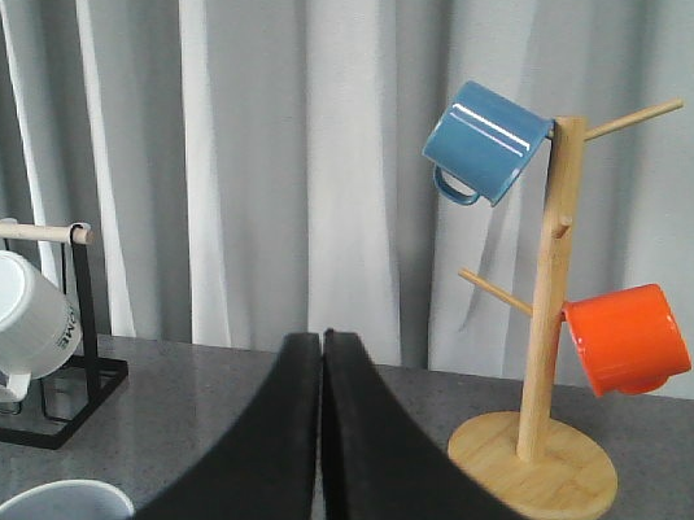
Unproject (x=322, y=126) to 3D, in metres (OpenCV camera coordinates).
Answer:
(-0.025, -0.134, 0.634)

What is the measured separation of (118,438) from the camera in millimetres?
571

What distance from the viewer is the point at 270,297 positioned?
0.73 m

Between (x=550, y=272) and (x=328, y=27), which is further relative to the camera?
(x=328, y=27)

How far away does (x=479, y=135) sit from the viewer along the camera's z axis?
1.454 feet

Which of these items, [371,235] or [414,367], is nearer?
[371,235]

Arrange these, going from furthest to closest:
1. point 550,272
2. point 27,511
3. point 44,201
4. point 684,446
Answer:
point 44,201
point 684,446
point 550,272
point 27,511

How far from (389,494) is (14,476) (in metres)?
0.55

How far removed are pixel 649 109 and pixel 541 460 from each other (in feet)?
0.94

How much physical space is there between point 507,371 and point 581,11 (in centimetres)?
35.6

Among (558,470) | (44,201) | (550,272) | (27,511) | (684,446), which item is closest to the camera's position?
(27,511)

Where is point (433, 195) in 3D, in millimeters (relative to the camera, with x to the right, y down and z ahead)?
(90, -67, 661)

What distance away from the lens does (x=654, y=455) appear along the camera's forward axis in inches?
22.43

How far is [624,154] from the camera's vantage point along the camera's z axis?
0.61 m

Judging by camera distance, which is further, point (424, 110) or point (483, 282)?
point (424, 110)

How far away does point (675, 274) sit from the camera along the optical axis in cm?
60.9

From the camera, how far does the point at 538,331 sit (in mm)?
501

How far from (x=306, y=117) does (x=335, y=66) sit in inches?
2.44

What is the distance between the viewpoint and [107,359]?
672 millimetres

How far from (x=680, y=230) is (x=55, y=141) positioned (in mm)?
634

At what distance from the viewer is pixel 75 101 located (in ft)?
2.21

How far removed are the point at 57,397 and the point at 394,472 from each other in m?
0.62

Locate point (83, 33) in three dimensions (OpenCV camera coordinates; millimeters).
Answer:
(-261, -225, 616)
